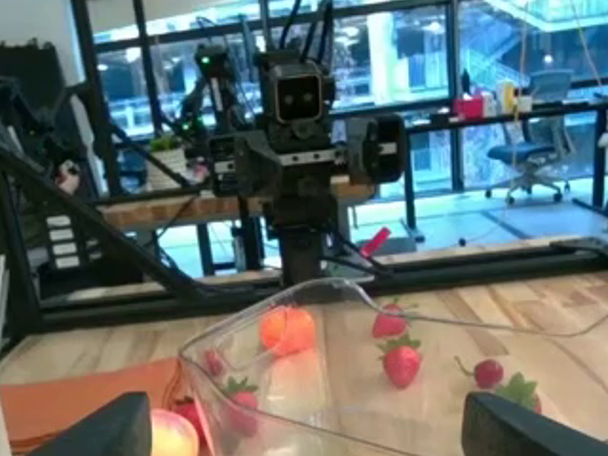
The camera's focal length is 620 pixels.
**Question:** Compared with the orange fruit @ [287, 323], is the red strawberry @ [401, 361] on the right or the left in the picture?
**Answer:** right

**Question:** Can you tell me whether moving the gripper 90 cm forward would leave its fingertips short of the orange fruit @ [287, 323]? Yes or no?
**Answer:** no

